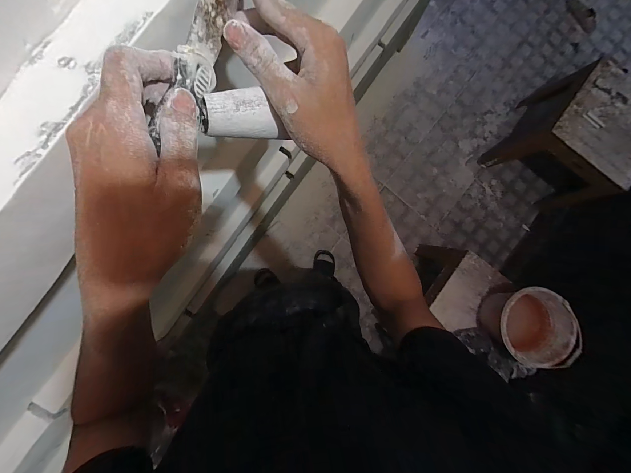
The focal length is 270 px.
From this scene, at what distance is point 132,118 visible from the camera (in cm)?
13.9

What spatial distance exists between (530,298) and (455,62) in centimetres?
138.2

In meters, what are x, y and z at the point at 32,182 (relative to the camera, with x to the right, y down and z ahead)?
(-0.170, -0.033, 0.163)

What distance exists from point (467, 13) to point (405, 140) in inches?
31.08

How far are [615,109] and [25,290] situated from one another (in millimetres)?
1845

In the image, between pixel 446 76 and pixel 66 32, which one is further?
pixel 446 76

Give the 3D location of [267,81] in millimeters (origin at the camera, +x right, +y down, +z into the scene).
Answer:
(-34, -111, 195)

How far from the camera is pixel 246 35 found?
7.34 inches

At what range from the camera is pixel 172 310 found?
0.685 m

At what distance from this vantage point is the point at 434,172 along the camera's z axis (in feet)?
5.134

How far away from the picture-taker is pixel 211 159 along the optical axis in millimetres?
437

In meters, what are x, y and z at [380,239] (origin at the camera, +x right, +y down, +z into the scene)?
(0.071, 0.003, 0.300)

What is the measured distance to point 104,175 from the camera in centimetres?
13.9

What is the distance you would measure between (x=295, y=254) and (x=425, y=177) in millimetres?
897

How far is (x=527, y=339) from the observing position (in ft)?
3.458

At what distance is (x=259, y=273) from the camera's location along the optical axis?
4.817 feet

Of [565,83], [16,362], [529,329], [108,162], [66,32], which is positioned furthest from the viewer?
[565,83]

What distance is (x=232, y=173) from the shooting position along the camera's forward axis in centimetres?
44.7

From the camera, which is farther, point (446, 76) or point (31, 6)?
point (446, 76)

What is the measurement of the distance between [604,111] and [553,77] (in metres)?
0.571

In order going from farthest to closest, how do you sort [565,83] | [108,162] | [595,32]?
[595,32], [565,83], [108,162]

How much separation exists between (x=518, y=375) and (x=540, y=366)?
10.6 cm

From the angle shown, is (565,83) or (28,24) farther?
(565,83)
